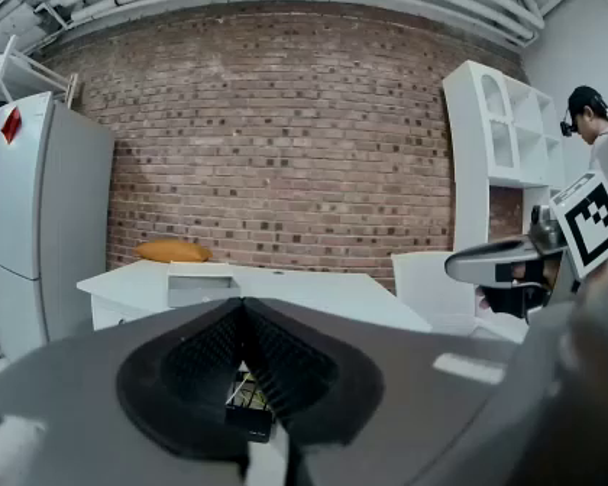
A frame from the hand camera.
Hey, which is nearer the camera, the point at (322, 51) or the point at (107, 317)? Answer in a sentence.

The nearer to the camera, of the point at (322, 51) and the point at (107, 317), is the point at (107, 317).

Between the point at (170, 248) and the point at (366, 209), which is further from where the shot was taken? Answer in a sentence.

Out of the point at (366, 209) and the point at (170, 248), the one further from the camera is the point at (366, 209).

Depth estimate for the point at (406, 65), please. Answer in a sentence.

In camera coordinates, the point at (406, 65) has a depth of 1.188 m.

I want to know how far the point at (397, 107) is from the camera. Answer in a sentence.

The picture puts the point at (397, 107) at a depth of 1.218 m.

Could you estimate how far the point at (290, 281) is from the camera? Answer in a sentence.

The point at (290, 281) is at a depth of 1.061 m.

